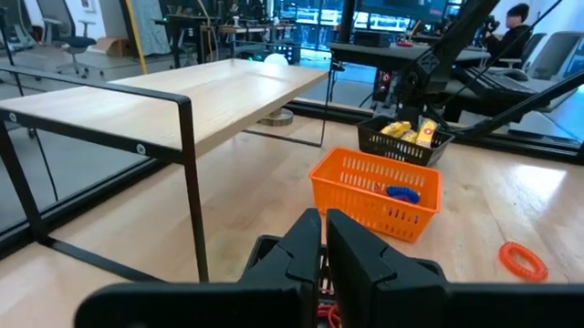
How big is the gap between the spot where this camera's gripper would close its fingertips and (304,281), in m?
0.05

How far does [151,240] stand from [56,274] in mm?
86

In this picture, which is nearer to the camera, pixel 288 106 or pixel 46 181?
pixel 288 106

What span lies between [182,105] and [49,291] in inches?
8.84

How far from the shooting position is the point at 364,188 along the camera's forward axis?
44.8 centimetres

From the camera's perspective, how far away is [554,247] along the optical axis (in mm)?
366

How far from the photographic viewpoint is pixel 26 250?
298mm

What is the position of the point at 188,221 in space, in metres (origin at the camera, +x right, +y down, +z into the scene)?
(-0.129, 0.067, 0.359)

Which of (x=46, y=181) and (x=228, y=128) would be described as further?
(x=46, y=181)

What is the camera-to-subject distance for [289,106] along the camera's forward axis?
787 mm

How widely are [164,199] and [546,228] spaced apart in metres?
0.52

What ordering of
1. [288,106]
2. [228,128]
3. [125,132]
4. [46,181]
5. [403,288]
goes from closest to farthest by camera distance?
[403,288] < [125,132] < [228,128] < [288,106] < [46,181]

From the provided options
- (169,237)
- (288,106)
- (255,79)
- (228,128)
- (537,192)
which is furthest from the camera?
(288,106)

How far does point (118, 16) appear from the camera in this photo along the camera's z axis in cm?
443.0

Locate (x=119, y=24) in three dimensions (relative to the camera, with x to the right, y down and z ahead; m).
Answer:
(-2.671, -2.192, 4.476)

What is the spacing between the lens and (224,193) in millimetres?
420

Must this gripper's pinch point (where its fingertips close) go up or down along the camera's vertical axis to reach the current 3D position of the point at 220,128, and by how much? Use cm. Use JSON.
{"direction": "up", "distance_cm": 4.9}

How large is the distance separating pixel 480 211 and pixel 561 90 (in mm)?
403

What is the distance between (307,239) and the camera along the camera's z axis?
0.08 meters

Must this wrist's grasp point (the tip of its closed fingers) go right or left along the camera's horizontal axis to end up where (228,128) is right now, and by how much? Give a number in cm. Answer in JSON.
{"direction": "left", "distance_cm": 6.4}

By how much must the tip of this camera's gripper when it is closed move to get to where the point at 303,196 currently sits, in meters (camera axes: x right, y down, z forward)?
(0.003, 0.024, 0.321)

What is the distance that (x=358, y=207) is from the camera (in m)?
0.36

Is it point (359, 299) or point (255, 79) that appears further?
point (255, 79)

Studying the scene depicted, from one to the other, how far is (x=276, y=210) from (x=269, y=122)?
1.116ft

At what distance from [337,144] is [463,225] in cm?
29.1

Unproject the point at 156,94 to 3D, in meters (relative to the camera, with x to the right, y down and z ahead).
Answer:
(-0.087, -0.046, 0.186)

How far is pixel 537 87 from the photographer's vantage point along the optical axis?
0.93 meters
